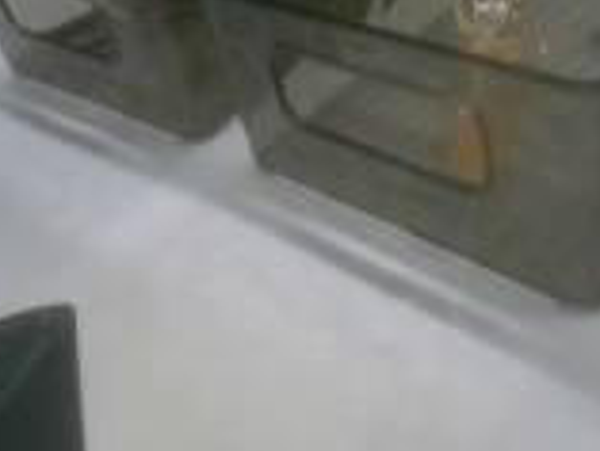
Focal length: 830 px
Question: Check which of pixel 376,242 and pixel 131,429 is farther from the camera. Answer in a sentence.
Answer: Between pixel 376,242 and pixel 131,429, the one lying at greater depth is pixel 376,242.

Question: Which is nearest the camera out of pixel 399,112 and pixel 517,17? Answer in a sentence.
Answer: The nearer to the camera, of pixel 399,112 and pixel 517,17, is pixel 399,112.

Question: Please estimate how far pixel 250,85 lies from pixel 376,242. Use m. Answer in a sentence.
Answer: The actual distance between pixel 250,85 and pixel 376,242 is close to 0.070 m.

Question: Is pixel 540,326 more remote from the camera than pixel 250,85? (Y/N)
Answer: N

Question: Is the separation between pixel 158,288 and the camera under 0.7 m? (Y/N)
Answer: Y

